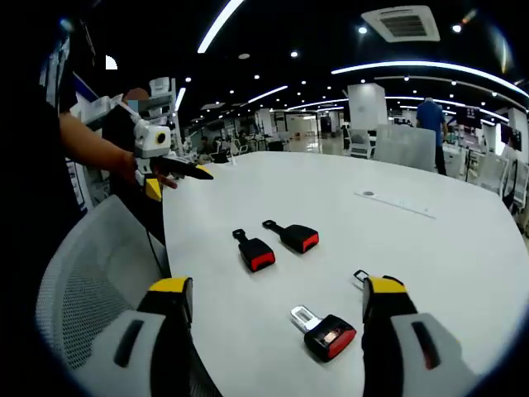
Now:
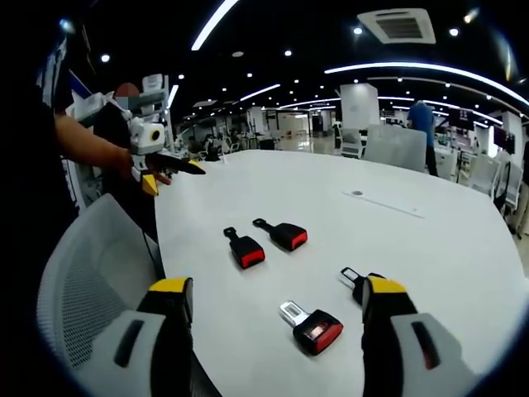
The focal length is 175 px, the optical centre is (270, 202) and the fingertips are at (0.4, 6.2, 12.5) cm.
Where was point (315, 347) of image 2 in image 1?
[327, 354]
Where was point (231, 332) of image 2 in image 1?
[239, 339]
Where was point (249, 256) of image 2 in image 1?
[258, 259]
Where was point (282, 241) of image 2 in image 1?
[292, 243]
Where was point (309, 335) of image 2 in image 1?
[321, 341]
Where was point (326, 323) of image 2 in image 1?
[339, 329]
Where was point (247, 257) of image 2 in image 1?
[257, 260]
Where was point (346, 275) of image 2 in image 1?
[359, 277]
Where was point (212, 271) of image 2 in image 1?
[220, 275]
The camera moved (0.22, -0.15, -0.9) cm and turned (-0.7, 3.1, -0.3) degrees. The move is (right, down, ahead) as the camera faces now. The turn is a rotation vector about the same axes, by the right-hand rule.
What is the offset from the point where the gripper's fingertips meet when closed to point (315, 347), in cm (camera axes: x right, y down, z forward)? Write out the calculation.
Match in image 1: (327, 354)
Lens distortion: too large to triangulate
Depth by eye ≈ 13.8 cm
Right of the camera ≈ 4.9 cm
Down from the camera ≈ 16.0 cm
From the fingertips = (right, down, depth) − fingertips = (4.9, 16.0, 13.8) − (0.4, 6.2, 12.5) = (4.5, 9.8, 1.3) cm
Would closing now pinch that exact spot? no
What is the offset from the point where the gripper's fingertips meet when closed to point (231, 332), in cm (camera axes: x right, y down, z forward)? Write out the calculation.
Match in image 1: (239, 339)
Lens distortion: too large to triangulate
Depth by eye ≈ 18.3 cm
Right of the camera ≈ -5.3 cm
Down from the camera ≈ 17.6 cm
From the fingertips = (right, down, depth) − fingertips = (-5.3, 17.6, 18.3) − (0.4, 6.2, 12.5) = (-5.7, 11.4, 5.8) cm
Would closing now pinch that exact spot? no
